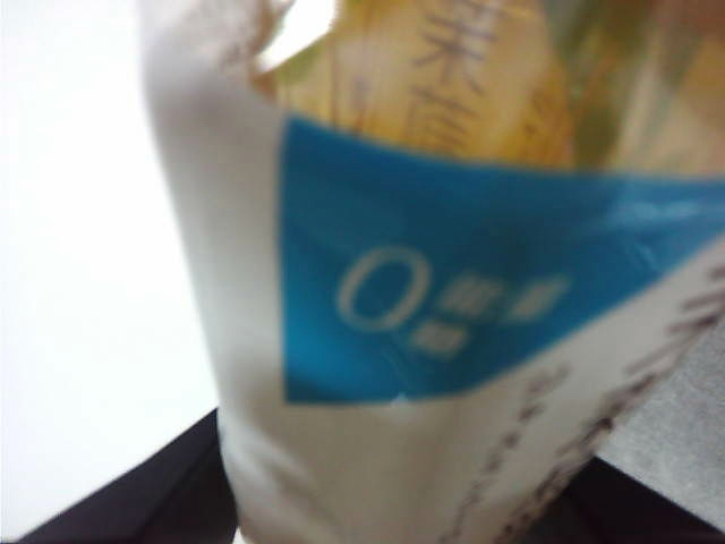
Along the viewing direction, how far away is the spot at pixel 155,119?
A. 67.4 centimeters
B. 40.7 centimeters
B.
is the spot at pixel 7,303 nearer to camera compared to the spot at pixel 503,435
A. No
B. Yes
A.
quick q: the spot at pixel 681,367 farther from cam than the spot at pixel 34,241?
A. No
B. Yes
A.
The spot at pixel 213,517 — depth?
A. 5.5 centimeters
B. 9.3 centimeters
B.
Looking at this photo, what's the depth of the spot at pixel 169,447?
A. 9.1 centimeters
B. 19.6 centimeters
A.
